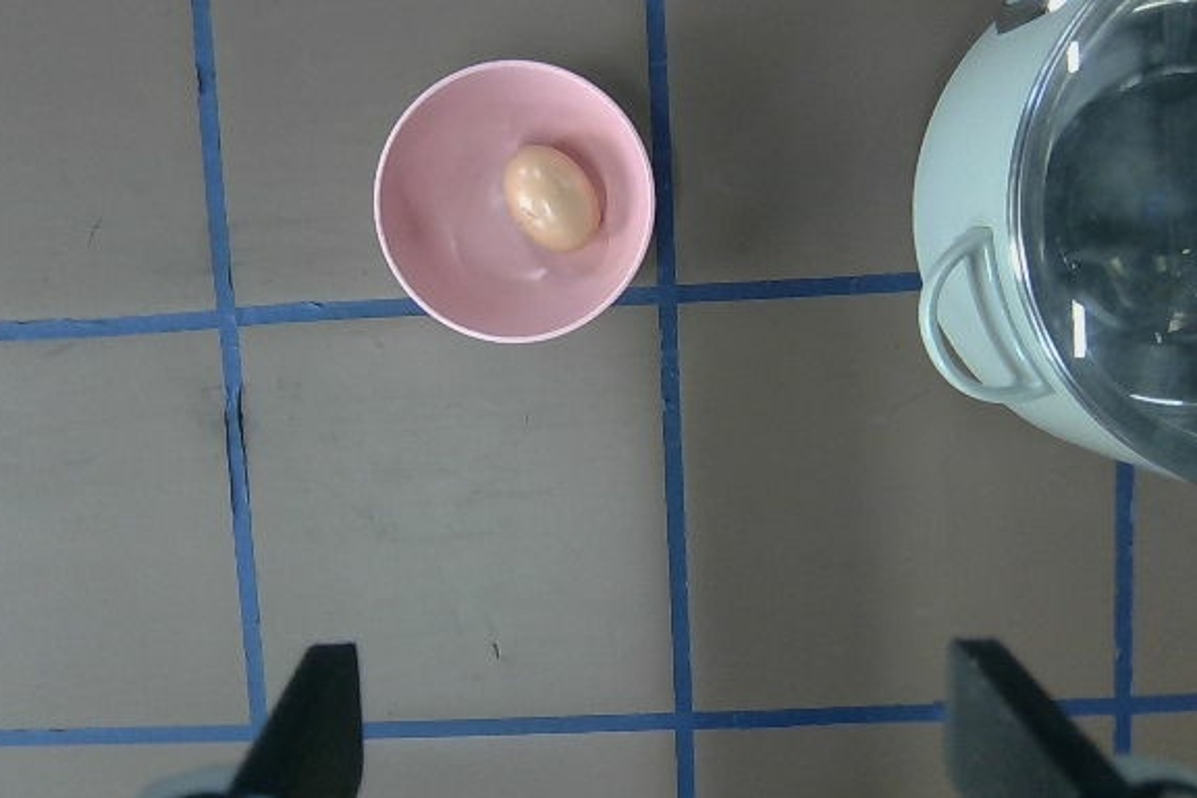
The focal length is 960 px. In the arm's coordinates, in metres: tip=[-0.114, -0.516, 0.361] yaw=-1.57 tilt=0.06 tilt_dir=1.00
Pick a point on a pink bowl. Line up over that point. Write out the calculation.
Pink bowl: at (458, 254)
Where the gripper would land: (629, 375)
Error right in the picture ~ -0.090 m
Error up in the picture ~ 0.066 m
Picture right, in the arm's axes = (cos(yaw), sin(yaw)) = (cos(-1.57), sin(-1.57)) = (0.001, -1.000)
Picture up, in the arm's axes = (-sin(yaw), cos(yaw)) = (1.000, 0.001)
Move = error right * picture right + error up * picture up = -0.090 * (0.001, -1.000) + 0.066 * (1.000, 0.001) = (0.066, 0.090) m
New position = tip + move = (-0.114, -0.516) + (0.066, 0.090) = (-0.048, -0.426) m
Length of the move = sqrt(0.066**2 + 0.090**2) = 0.112 m
Lined up to begin with (within 0.02 m)? 0.112 >= 0.02, so no
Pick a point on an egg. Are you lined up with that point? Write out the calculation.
Egg: at (551, 196)
Where the gripper would land: (629, 375)
Error right in the picture ~ -0.038 m
Error up in the picture ~ 0.095 m
Picture right, in the arm's axes = (cos(yaw), sin(yaw)) = (cos(-1.57), sin(-1.57)) = (0.001, -1.000)
Picture up, in the arm's axes = (-sin(yaw), cos(yaw)) = (1.000, 0.001)
Move = error right * picture right + error up * picture up = -0.038 * (0.001, -1.000) + 0.095 * (1.000, 0.001) = (0.095, 0.038) m
New position = tip + move = (-0.114, -0.516) + (0.095, 0.038) = (-0.019, -0.478) m
Length of the move = sqrt(0.095**2 + 0.038**2) = 0.102 m
Lined up (within 0.02 m)? 0.102 >= 0.02, so no
